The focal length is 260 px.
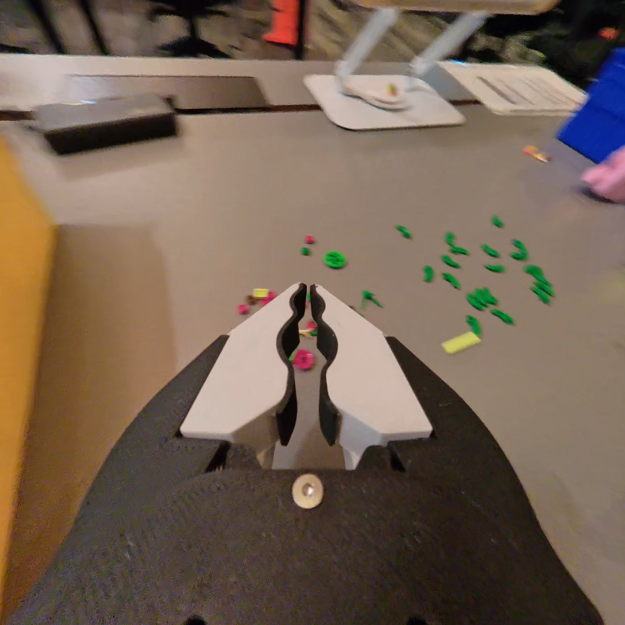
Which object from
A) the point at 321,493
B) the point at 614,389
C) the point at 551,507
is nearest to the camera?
the point at 321,493

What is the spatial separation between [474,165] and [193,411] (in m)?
0.443

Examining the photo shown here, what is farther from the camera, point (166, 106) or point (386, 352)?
point (166, 106)

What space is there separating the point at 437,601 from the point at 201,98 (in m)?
0.495

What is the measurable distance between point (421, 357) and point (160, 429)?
0.184m

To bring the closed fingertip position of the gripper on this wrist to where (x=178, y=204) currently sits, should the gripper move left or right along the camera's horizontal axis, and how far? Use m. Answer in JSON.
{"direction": "left", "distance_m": 0.129}

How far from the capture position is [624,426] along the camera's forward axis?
19.4 cm

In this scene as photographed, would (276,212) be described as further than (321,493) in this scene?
Yes

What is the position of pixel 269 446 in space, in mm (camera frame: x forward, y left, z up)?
(73, 12, -38)

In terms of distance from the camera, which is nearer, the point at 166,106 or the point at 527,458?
the point at 527,458

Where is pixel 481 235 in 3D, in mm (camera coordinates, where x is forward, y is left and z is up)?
(284, -183, 83)

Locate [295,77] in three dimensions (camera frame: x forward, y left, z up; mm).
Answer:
(430, 29, 386)

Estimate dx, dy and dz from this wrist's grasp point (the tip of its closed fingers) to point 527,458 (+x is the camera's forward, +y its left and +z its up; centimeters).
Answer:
(2.2, -14.3, -11.2)

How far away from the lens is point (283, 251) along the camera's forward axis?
0.788ft

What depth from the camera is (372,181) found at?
311 mm

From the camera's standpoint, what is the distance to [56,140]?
0.844ft

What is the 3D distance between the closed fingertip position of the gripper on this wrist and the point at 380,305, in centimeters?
9.2

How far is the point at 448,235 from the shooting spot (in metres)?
0.274

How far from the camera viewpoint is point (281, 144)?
1.073ft

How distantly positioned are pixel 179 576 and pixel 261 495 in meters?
0.015

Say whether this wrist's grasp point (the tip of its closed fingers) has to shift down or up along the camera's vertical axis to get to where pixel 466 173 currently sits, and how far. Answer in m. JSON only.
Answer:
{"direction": "up", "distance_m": 0.168}

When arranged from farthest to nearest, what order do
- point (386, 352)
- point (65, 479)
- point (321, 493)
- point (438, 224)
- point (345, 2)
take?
point (345, 2) > point (438, 224) > point (65, 479) > point (386, 352) > point (321, 493)

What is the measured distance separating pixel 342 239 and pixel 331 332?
0.584ft

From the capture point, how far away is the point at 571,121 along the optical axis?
0.403 metres

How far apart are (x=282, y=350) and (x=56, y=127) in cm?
35.0

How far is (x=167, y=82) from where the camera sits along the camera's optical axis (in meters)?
0.371

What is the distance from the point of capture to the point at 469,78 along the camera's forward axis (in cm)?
51.6
